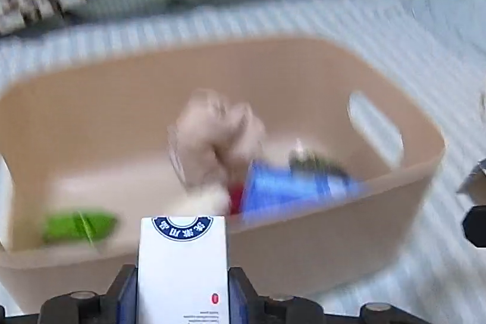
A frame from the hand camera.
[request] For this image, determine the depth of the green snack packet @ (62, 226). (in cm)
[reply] 35.1 cm
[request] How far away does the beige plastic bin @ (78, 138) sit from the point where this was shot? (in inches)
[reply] 15.1 in
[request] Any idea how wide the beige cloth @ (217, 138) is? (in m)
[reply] 0.077 m
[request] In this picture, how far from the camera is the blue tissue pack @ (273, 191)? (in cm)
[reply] 32.5 cm
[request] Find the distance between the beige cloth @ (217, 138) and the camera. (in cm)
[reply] 33.8 cm
